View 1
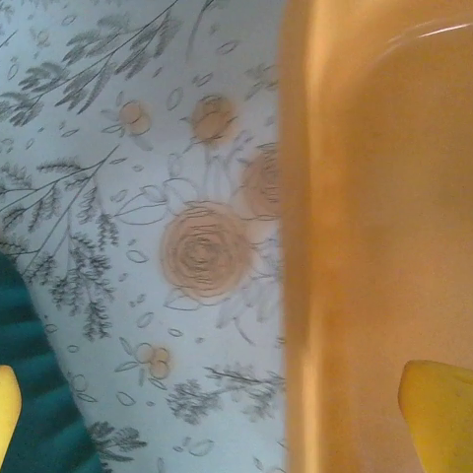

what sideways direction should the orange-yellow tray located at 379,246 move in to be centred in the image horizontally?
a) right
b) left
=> b
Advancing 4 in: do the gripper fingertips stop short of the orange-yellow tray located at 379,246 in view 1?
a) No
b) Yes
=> a
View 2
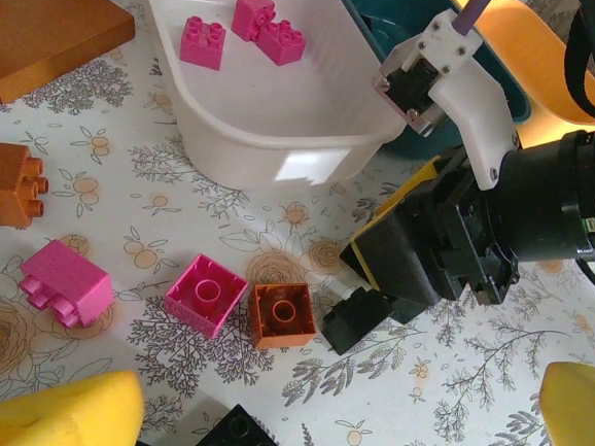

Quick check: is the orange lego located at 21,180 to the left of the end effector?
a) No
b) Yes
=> b
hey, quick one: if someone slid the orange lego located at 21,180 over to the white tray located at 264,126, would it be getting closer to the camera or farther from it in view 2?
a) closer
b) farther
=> b
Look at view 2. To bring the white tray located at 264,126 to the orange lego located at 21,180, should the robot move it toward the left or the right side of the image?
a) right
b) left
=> b
